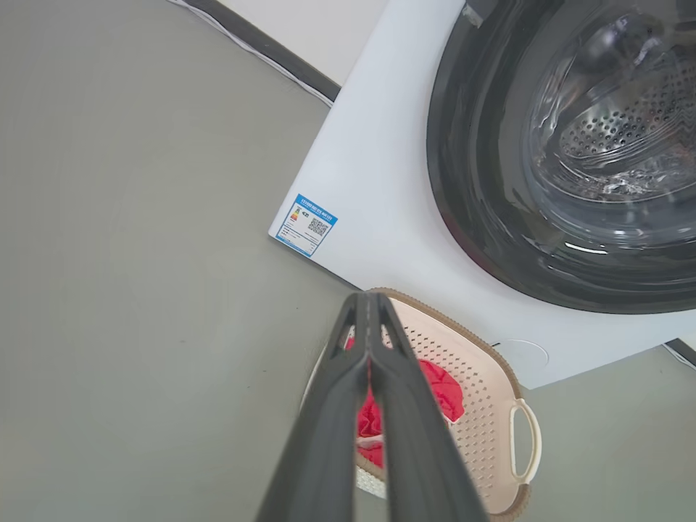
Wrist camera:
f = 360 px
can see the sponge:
NO.
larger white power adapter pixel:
No larger white power adapter visible.
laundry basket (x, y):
(482, 383)
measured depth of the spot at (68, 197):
51.3 cm.
